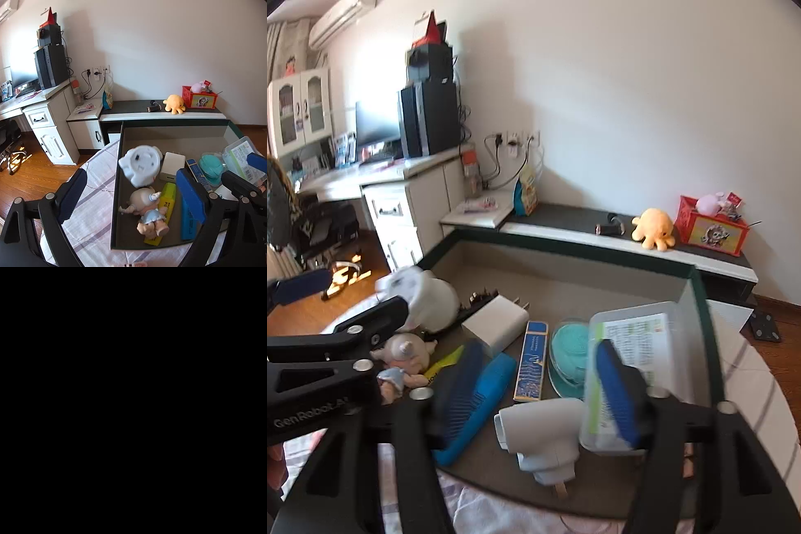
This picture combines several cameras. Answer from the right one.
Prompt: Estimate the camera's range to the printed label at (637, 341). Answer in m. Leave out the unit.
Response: 0.131

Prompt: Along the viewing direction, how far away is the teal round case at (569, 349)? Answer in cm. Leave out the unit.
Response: 18.1

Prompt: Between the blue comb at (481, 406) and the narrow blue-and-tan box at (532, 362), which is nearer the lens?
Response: blue comb

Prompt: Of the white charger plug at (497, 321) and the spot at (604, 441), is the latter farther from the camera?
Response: nope

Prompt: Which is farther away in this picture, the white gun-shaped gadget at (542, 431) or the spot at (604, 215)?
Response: spot at (604, 215)

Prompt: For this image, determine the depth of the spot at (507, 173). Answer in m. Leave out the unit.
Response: 1.261

